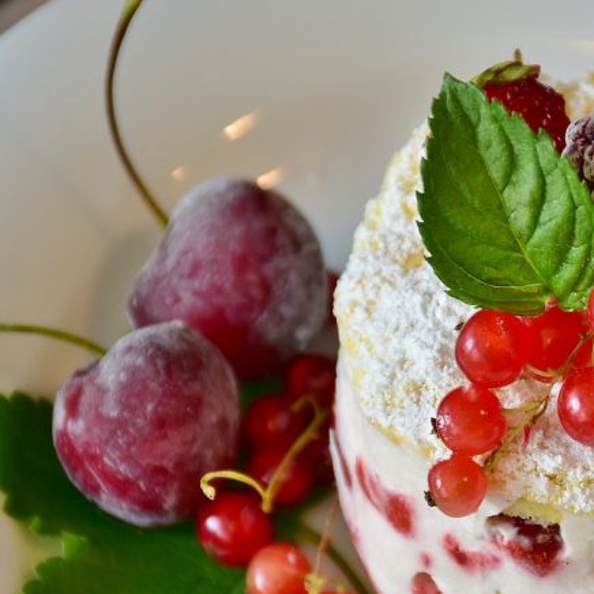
How far do you reckon the strawberry at 526,97 is from the frozen dark cherry at 149,423?
1. 38 mm
2. 74 mm
3. 142 mm
4. 274 mm
2

how wide the frozen dark cherry at 149,423 is?
1. 26 mm
2. 39 mm
3. 59 mm
1

From the camera, how far is the frozen dark cherry at 149,423?
1. 44 mm
2. 268 mm
3. 147 mm
4. 80 mm
2

